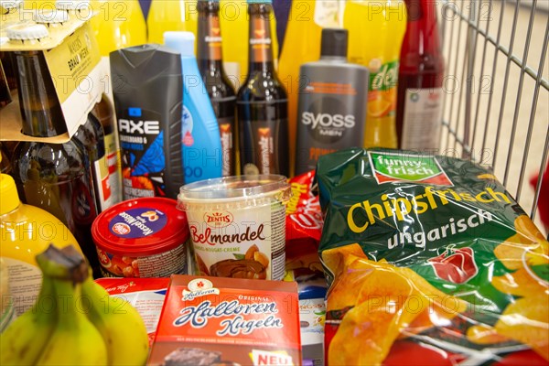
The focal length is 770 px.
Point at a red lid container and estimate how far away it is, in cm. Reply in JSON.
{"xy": [142, 237], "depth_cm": 68.9}
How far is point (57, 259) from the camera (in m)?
0.518
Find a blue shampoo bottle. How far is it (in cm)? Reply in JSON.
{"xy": [197, 116], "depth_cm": 80.3}
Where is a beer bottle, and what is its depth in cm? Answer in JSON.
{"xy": [49, 160], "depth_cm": 69.4}
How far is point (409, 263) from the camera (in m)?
0.639
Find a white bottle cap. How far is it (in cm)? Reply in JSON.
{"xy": [27, 32], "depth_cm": 63.4}
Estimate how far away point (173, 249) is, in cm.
69.8
